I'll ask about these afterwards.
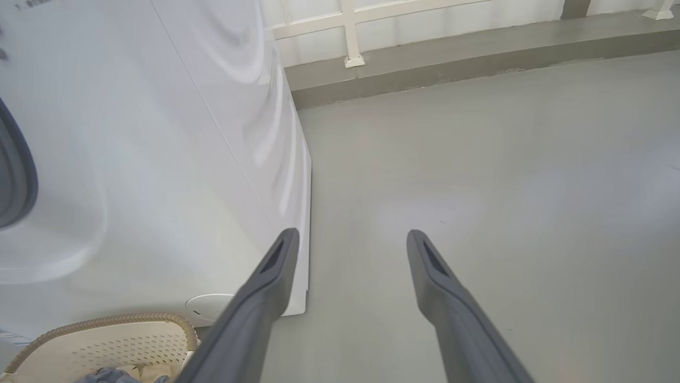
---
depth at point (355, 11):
80.0 centimeters
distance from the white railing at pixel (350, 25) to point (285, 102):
47.7 centimeters
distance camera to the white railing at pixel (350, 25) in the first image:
82.3 centimeters
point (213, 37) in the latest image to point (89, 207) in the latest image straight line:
19.5 centimeters
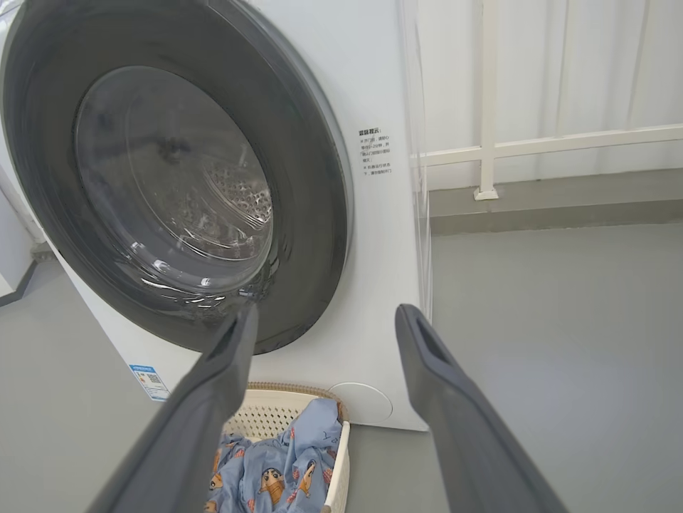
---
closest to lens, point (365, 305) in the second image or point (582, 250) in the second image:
Point (365, 305) in the second image
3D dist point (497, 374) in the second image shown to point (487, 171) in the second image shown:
65.4 centimeters
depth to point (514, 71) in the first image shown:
87.8 centimeters
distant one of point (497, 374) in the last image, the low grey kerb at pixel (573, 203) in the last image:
The low grey kerb at pixel (573, 203) in the last image
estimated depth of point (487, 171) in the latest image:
107.7 centimeters
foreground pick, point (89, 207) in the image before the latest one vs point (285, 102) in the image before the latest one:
Point (89, 207) in the image before the latest one
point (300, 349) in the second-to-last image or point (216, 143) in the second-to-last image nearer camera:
Point (216, 143) in the second-to-last image
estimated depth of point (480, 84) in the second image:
100.5 centimeters
